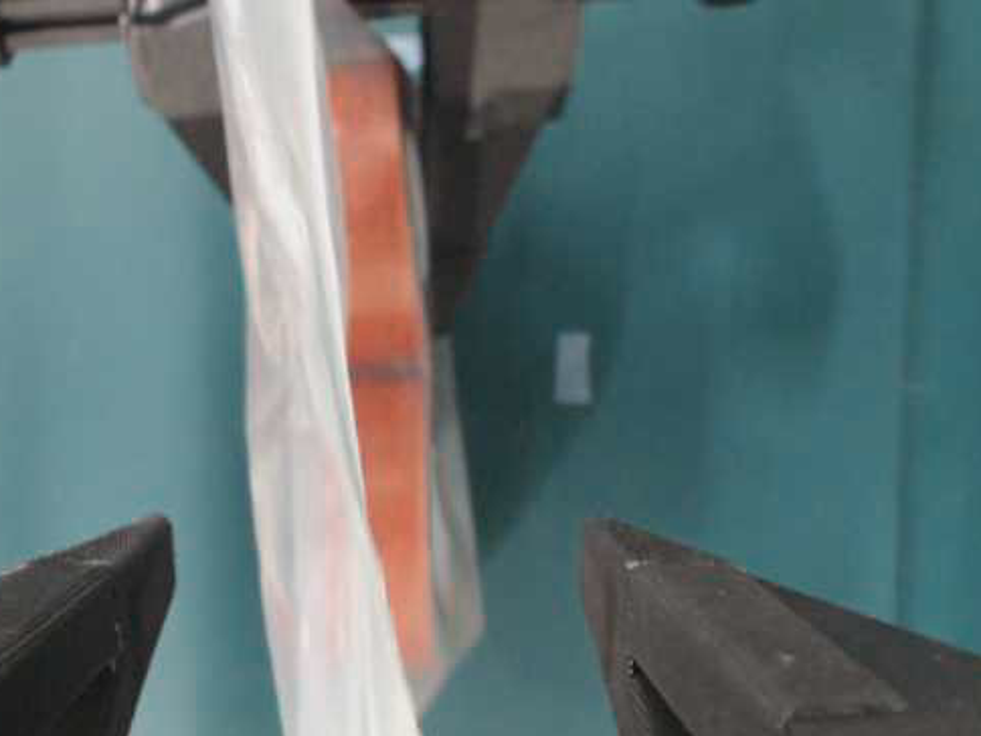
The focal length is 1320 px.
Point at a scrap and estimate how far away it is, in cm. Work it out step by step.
Position in the image: (569, 369)
Opposite edges: (573, 330), (573, 407)
Apparent size = 407 - 330 = 77 px
Physical size: about 2.0 cm
Depth = focal length * physical size / apparent size = 1320 * 2.0 / 77 = 34.3 cm
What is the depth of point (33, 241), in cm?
35.0
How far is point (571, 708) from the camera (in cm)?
35.2
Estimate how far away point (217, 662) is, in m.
0.356
